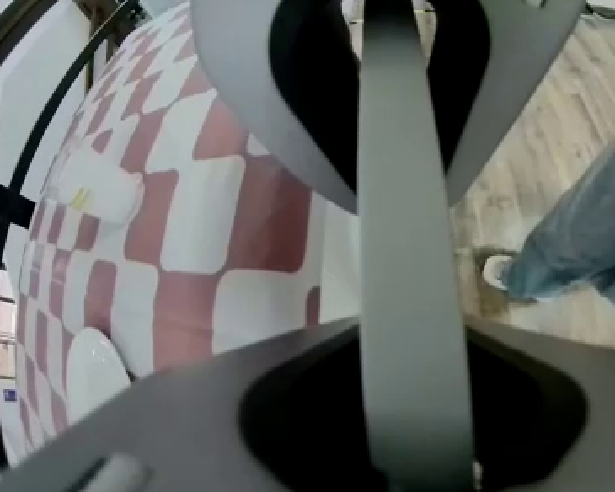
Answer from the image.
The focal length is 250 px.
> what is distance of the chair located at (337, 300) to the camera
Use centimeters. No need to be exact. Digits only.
19
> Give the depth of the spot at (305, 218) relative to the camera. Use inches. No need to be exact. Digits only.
8
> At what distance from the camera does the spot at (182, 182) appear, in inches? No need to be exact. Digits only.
9
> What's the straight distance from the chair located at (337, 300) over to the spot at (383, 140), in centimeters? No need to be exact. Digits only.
15
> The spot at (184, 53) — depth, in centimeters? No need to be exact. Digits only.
32
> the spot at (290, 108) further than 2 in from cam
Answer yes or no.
Yes.
